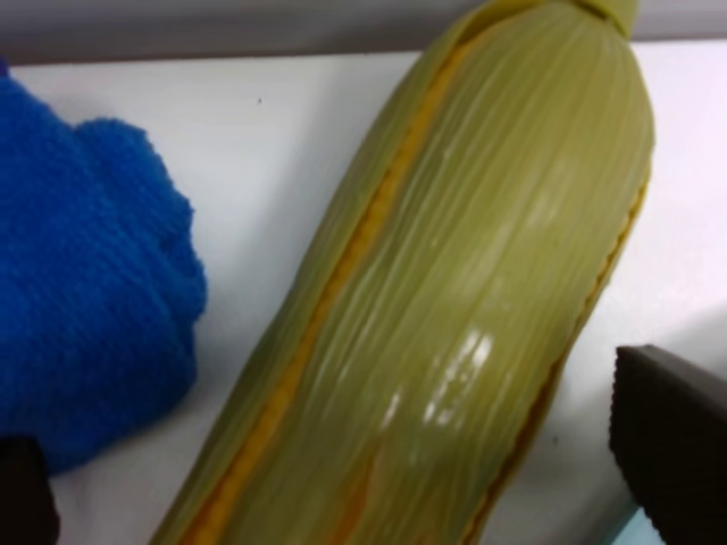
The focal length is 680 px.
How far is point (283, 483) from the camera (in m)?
0.093
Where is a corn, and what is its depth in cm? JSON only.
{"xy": [454, 285], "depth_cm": 9.6}
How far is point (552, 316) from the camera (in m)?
0.102
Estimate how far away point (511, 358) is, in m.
0.098
